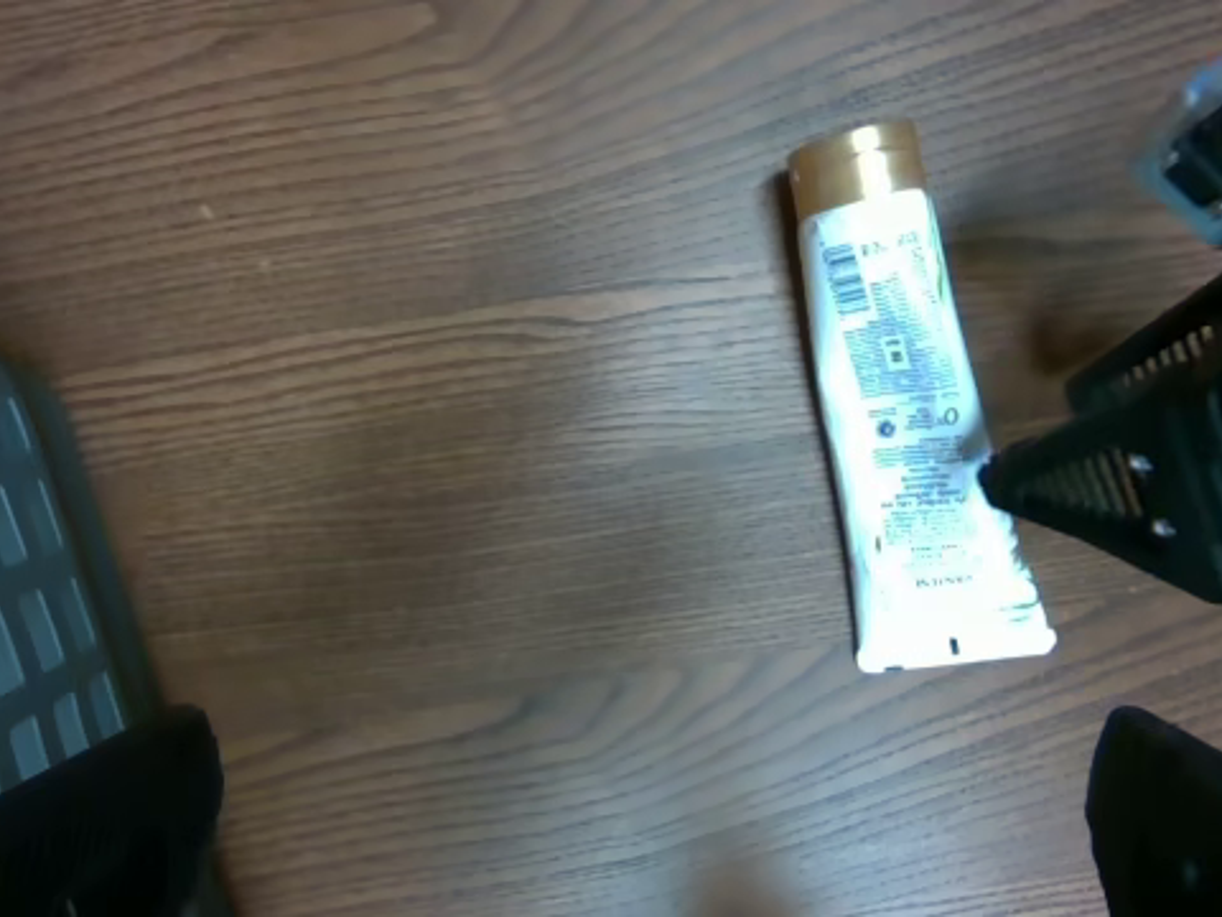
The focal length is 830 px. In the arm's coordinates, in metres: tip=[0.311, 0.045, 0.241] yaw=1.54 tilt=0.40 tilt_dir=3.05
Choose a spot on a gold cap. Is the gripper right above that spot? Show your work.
Gold cap: at (859, 164)
Spot straight below the gripper: (620, 508)
Offset right in the picture ≈ 0.083 m
Offset up in the picture ≈ 0.129 m
Picture right, in the arm's axes = (cos(yaw), sin(yaw)) = (cos(1.54), sin(1.54)) = (0.031, 1.000)
Picture up, in the arm's axes = (-sin(yaw), cos(yaw)) = (-1.000, 0.031)
Move = offset right × picture right + offset up × picture up = 0.083 × (0.031, 1.000) + 0.129 × (-1.000, 0.031) = (-0.126, 0.087) m
Goal = tip + move = (0.311, 0.045) + (-0.126, 0.087) = (0.185, 0.132) m
Distance to move = √((-0.126)² + 0.087²) = 0.153 m
Lined up (within 0.02 m)? 0.153 ≥ 0.02, so no
